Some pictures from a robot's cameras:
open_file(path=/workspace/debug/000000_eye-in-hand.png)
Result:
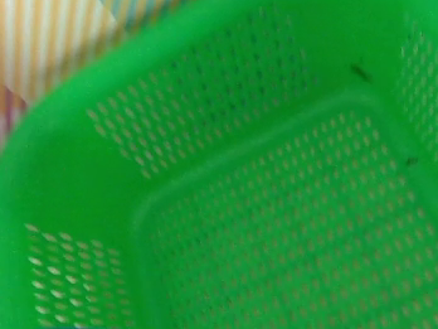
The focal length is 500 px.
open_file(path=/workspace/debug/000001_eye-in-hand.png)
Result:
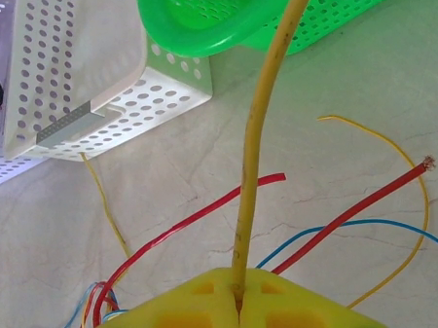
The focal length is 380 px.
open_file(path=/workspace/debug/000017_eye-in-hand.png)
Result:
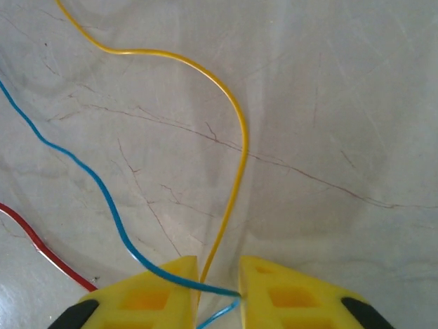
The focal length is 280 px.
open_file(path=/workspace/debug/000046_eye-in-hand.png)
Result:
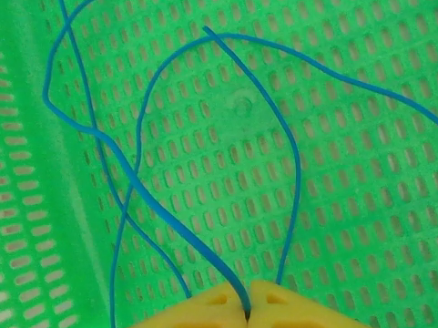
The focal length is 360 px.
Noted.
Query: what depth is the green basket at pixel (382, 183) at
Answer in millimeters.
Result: 135
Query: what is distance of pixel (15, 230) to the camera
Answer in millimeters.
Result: 156
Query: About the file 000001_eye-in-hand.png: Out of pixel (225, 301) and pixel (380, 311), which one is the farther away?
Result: pixel (380, 311)
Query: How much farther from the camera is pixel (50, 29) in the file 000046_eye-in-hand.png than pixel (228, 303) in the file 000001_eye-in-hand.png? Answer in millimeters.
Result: 107
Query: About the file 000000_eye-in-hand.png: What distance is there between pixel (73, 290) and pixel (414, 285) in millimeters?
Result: 192
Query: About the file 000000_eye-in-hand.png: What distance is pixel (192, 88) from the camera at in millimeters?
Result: 307
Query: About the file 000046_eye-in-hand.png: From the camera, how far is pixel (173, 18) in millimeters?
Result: 162
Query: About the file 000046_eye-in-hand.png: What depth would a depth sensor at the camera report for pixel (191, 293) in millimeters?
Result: 160
